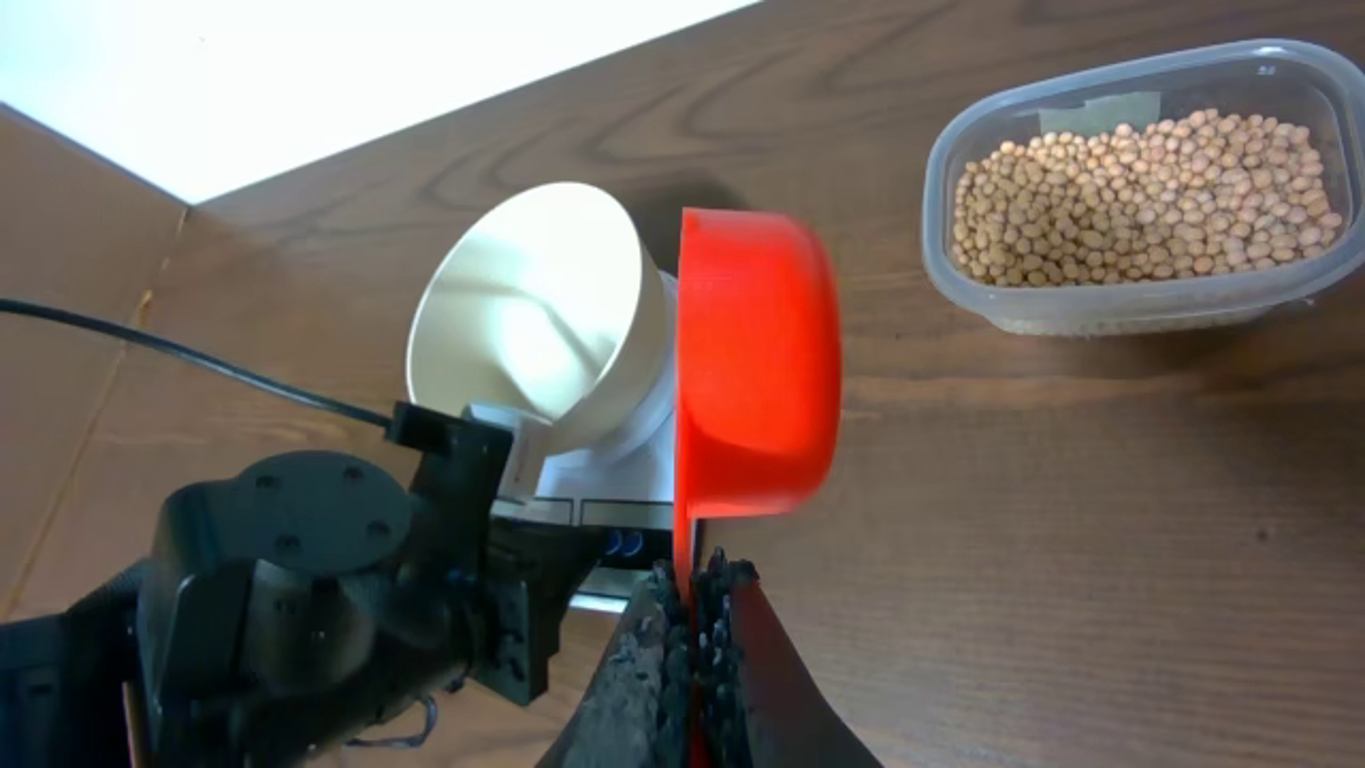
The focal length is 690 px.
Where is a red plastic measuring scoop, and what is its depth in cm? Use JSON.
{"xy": [756, 276], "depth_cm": 9.6}
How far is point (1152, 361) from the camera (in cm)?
32.0
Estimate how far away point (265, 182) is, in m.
0.865
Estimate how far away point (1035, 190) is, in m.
0.323
